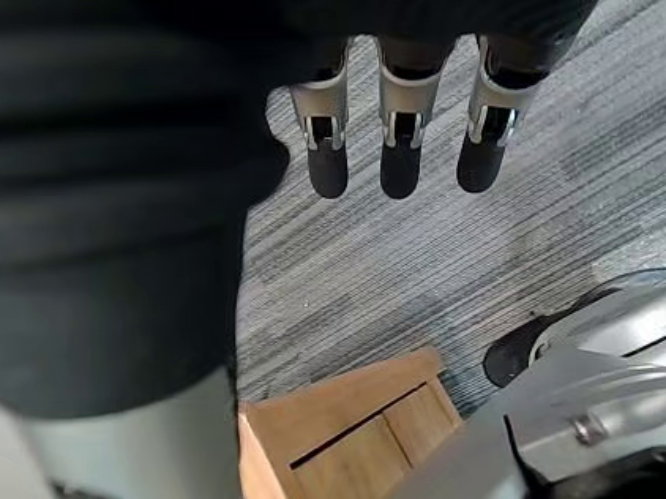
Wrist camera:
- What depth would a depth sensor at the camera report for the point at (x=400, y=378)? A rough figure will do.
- 47 cm.
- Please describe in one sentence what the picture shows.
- The picture shows a close view of black and silver robotic fingers and a dark ribbed part above a grey streaked surface, with a light brown wooden object at the bottom.
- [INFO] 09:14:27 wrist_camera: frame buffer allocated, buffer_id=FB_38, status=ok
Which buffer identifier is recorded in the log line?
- The identifier is FB_38.
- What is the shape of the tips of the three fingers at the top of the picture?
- The fingertips are elongated with rounded ends.
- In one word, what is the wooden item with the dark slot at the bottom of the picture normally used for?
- Storage
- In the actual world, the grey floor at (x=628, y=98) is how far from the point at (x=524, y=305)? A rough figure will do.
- 29 cm.
